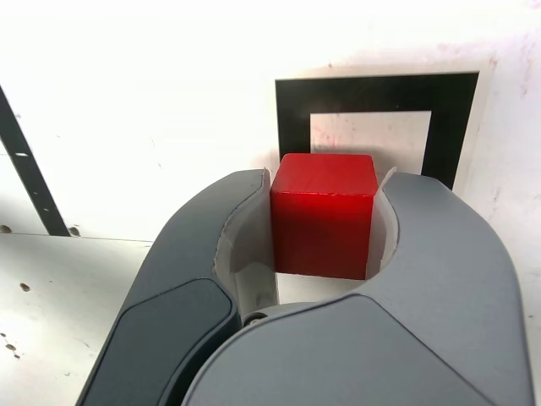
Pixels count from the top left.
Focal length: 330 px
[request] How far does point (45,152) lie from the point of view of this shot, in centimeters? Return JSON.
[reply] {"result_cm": 22.0}
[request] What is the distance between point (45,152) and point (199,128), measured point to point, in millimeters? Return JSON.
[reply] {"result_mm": 114}
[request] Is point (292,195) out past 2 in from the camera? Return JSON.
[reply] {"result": true}
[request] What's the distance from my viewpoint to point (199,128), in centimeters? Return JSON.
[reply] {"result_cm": 19.2}
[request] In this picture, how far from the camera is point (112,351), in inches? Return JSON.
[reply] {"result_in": 2.5}
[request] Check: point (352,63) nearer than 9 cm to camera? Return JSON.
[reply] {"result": false}
